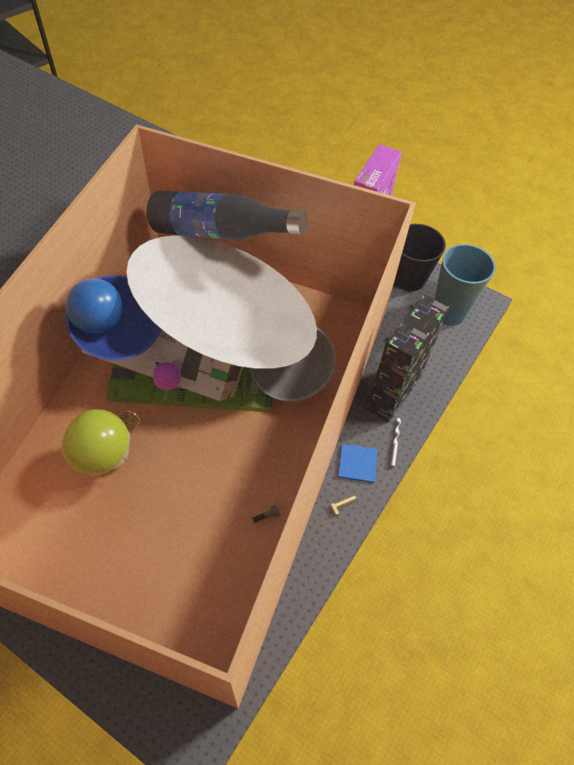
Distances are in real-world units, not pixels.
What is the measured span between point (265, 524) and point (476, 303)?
1.636ft

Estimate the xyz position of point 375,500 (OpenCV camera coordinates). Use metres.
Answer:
(0.116, 0.154, 0.821)

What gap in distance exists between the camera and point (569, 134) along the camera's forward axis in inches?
95.72

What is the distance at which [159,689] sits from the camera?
0.69 metres

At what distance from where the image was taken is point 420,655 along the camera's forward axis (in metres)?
1.40

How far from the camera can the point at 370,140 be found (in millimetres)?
2364

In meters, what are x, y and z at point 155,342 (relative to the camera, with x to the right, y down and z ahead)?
(-0.172, -0.052, 0.818)

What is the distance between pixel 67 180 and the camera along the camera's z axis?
3.684 ft

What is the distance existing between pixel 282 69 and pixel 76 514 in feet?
7.63

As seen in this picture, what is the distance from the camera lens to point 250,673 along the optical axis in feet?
2.24

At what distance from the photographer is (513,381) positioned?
180.4 cm

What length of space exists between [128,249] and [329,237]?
30.6cm

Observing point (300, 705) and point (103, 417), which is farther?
point (300, 705)

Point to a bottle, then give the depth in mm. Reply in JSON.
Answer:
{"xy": [219, 216], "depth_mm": 829}

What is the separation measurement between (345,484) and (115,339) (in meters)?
0.35

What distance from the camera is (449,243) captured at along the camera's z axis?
2.09 metres

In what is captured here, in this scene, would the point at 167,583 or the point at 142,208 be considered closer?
the point at 167,583

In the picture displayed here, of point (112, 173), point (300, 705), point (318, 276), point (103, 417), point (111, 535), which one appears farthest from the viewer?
point (300, 705)
